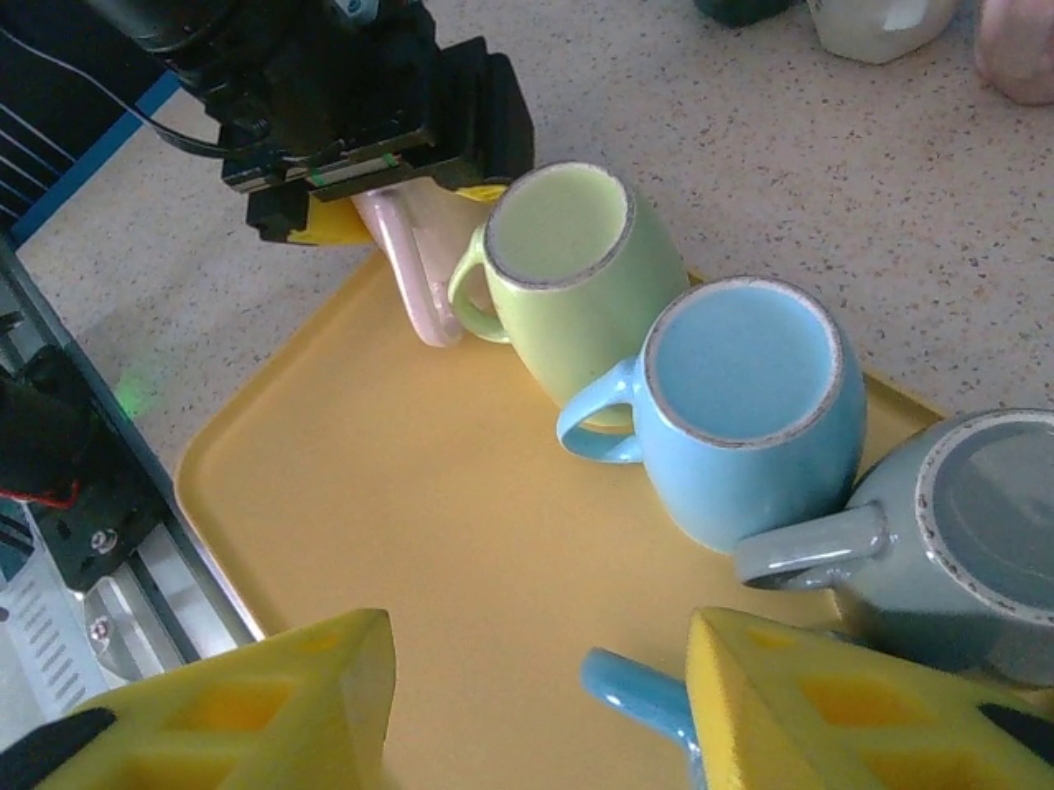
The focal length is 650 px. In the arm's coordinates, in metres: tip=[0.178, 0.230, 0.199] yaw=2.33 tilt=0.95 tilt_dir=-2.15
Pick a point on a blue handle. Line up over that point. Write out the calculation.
Blue handle: at (634, 688)
Where the gripper would land: (657, 678)
Error right in the picture ≈ -0.008 m
Error up in the picture ≈ -0.002 m
Picture right, in the arm's axes = (cos(yaw), sin(yaw)) = (cos(2.33), sin(2.33)) = (-0.688, 0.725)
Picture up, in the arm's axes = (-sin(yaw), cos(yaw)) = (-0.725, -0.688)
Move = error right * picture right + error up * picture up = -0.008 * (-0.688, 0.725) + (-0.002) * (-0.725, -0.688) = (0.007, -0.004) m
New position = tip + move = (0.178, 0.230) + (0.007, -0.004) = (0.185, 0.226) m
Distance to move = sqrt(0.007^2 + (-0.004)^2) = 0.008 m
Lined up before moving (within 0.02 m)? 0.008 < 0.02, so yes
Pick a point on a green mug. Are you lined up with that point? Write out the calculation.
Green mug: at (578, 272)
Where the gripper would land: (657, 678)
Error right in the picture ≈ -0.010 m
Error up in the picture ≈ 0.126 m
Picture right, in the arm's axes = (cos(yaw), sin(yaw)) = (cos(2.33), sin(2.33)) = (-0.688, 0.725)
Picture up, in the arm's axes = (-sin(yaw), cos(yaw)) = (-0.725, -0.688)
Move = error right * picture right + error up * picture up = -0.010 * (-0.688, 0.725) + 0.126 * (-0.725, -0.688) = (-0.084, -0.094) m
New position = tip + move = (0.178, 0.230) + (-0.084, -0.094) = (0.094, 0.136) m
Distance to move = sqrt((-0.084)^2 + (-0.094)^2) = 0.126 m
Lined up (within 0.02 m)? 0.126 >= 0.02, so no
